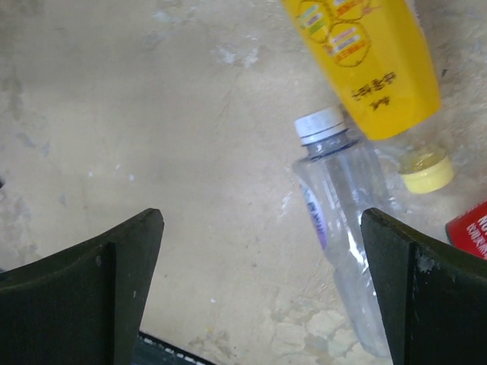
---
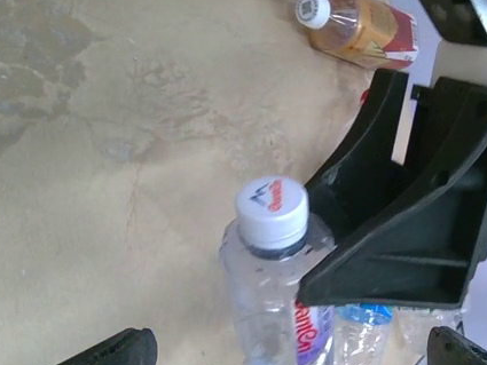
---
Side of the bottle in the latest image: right.
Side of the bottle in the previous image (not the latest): right.
